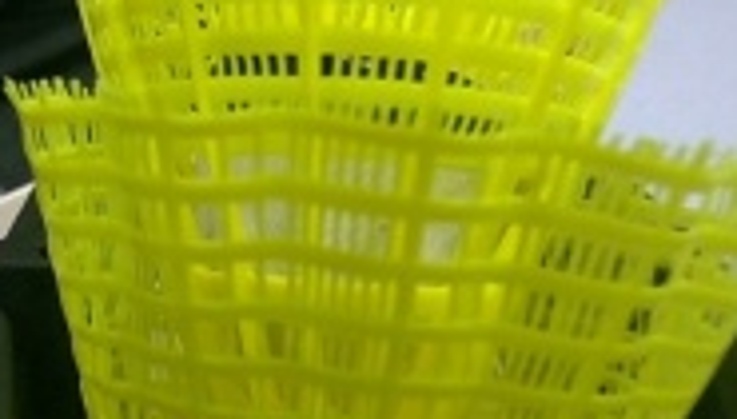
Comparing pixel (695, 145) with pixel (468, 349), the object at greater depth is pixel (695, 145).
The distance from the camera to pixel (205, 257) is 6.1 centimeters.
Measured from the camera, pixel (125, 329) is 6.5 centimeters away.
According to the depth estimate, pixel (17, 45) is 190.8 centimeters from the camera.
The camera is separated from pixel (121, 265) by 6.3 centimeters.
